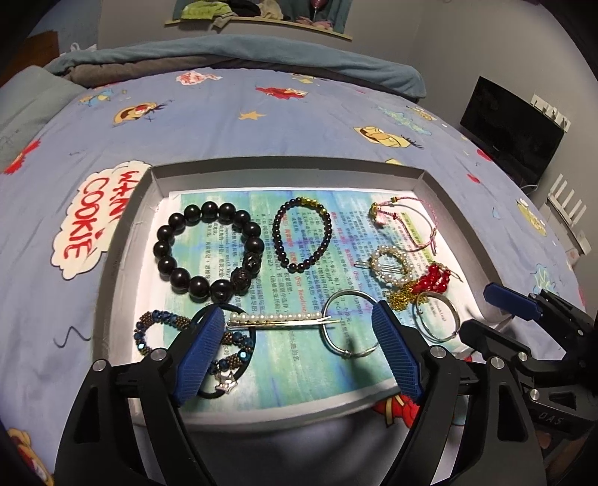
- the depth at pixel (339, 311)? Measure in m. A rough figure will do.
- Somewhere near 0.15m.
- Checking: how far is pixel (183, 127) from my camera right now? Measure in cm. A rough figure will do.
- About 28cm.
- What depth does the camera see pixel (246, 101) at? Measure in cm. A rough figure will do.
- Looks like 39cm.
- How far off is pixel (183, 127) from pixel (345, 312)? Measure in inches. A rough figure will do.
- Around 13in.
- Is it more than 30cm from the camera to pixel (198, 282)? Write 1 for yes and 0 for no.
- 0
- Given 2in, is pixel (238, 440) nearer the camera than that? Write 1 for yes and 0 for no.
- 0
